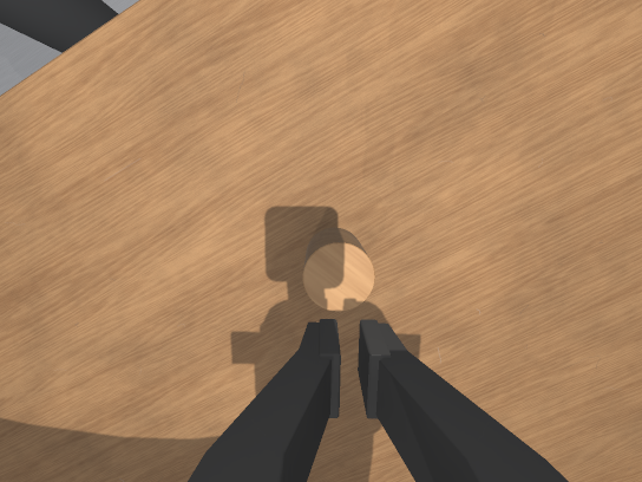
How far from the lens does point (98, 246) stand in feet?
0.720

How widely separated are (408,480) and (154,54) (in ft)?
1.220

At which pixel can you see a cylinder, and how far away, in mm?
(338, 271), 172 mm

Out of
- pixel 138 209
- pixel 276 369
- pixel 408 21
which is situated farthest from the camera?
pixel 276 369

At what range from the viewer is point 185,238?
0.719ft

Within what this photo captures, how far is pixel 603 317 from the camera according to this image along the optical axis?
235 mm

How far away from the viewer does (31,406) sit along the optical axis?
24.5cm

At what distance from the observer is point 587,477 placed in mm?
264

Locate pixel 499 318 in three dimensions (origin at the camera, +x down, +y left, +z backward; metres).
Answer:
(0.058, -0.132, -0.234)

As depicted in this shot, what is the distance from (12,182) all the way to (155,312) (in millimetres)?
128

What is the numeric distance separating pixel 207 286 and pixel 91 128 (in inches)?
5.05

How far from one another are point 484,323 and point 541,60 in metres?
0.177

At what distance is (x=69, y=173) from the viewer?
20.9cm

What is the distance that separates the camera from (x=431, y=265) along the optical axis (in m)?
0.225

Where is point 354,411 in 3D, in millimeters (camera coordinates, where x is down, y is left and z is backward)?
(138, -26, -249)

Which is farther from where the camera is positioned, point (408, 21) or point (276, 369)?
point (276, 369)

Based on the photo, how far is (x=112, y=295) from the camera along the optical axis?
0.227m
